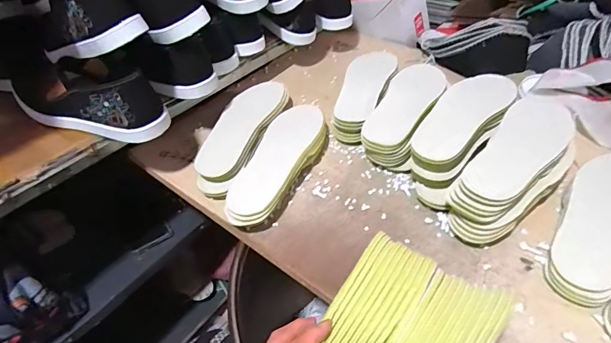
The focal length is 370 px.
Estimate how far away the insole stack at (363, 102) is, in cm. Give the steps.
Edges: (384, 51), (338, 140)
Actual size ≈ 18.2 cm
Size in pixels = √((384 - 338)² + (140 - 51)²) = 100 px
Depth = focal length × actual size / size in pixels = 370 × 18.2 / 100 = 67.3 cm
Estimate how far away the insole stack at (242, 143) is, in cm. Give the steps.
Edges: (277, 81), (202, 192)
Actual size ≈ 22.2 cm
Size in pixels = √((277 - 202)² + (192 - 81)²) = 134 px
Depth = focal length × actual size / size in pixels = 370 × 22.2 / 134 = 61.3 cm
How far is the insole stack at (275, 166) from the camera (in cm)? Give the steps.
Edges: (318, 106), (234, 225)
Actual size ≈ 21.9 cm
Size in pixels = √((318 - 234)² + (225 - 106)²) = 146 px
Depth = focal length × actual size / size in pixels = 370 × 21.9 / 146 = 55.5 cm
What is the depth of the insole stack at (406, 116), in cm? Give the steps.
Edges: (423, 64), (378, 165)
Actual size ≈ 18.5 cm
Size in pixels = √((423 - 378)² + (165 - 64)²) = 111 px
Depth = focal length × actual size / size in pixels = 370 × 18.5 / 111 = 61.7 cm
